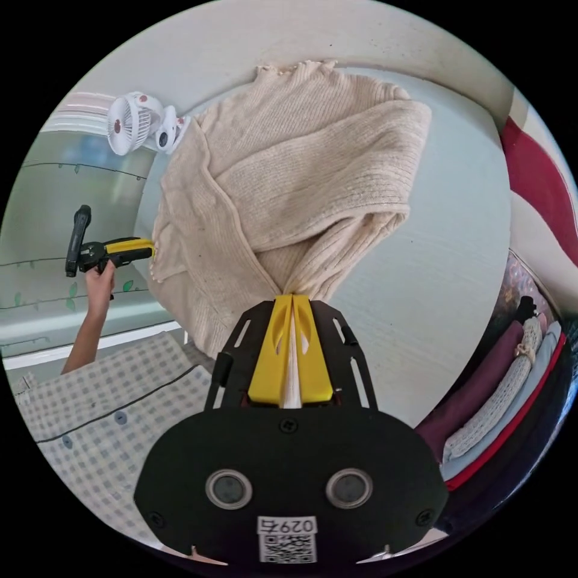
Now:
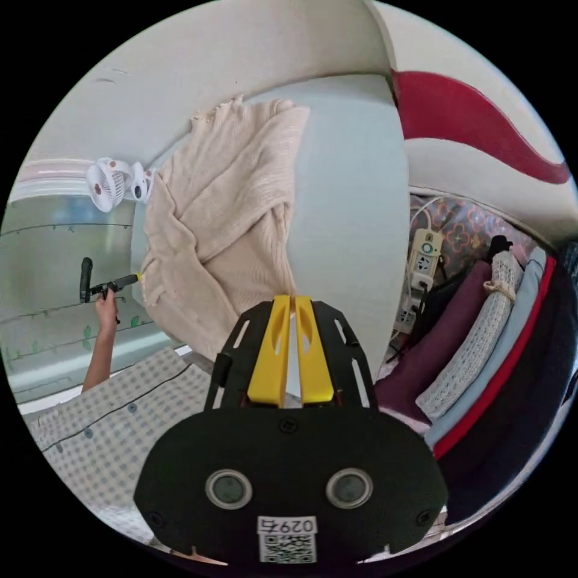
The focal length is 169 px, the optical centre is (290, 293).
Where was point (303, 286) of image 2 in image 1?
[386, 315]
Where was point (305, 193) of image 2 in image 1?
[416, 202]
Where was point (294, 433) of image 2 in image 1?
on the gripper
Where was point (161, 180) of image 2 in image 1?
[198, 127]
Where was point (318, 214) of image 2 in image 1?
[427, 235]
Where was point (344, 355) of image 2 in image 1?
on the gripper
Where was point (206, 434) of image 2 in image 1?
on the gripper
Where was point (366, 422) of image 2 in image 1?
on the gripper
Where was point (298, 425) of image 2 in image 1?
on the gripper
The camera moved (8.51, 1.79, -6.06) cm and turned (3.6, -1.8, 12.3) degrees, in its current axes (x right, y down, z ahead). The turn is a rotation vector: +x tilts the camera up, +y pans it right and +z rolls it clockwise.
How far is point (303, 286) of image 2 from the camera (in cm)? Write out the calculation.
Same point in image 1: (386, 315)
Lens distortion: too large to triangulate
Estimated depth ≈ 20.4 cm
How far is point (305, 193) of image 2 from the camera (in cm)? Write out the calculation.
Same point in image 1: (416, 202)
Lens distortion: too large to triangulate
Estimated depth ≈ 18.4 cm
